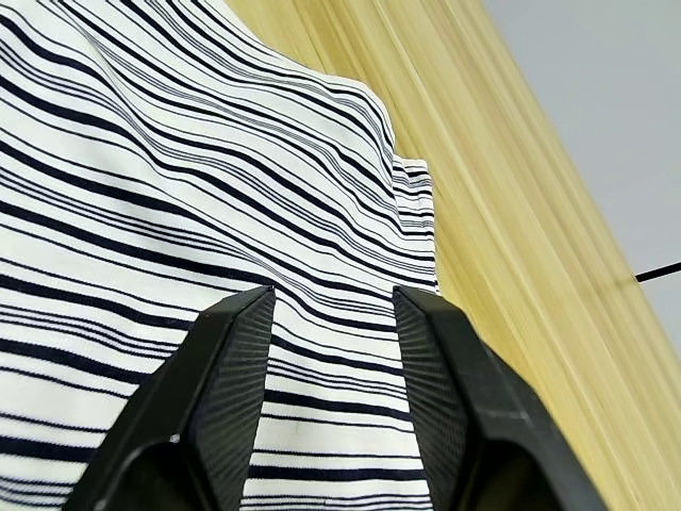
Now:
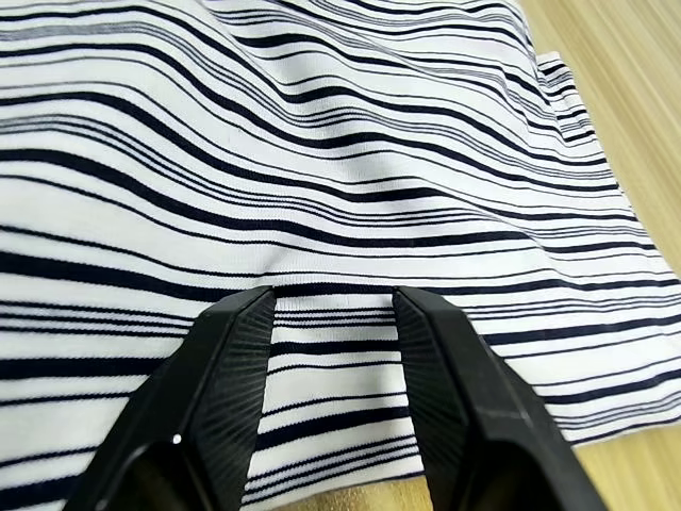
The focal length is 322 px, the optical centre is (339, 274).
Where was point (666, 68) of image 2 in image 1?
[416, 67]
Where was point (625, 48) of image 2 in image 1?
[364, 40]
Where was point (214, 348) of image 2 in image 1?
on the gripper
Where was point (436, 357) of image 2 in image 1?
on the gripper
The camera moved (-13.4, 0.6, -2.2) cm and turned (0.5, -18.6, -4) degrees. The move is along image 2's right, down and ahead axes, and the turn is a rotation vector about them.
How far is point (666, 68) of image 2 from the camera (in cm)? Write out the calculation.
In image 1: (416, 67)
Lens distortion: too large to triangulate
Estimated depth ~ 31.8 cm
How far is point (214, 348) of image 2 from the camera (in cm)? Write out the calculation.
In image 1: it moves with the camera, so can't triangulate
Estimated depth ~ 6.4 cm
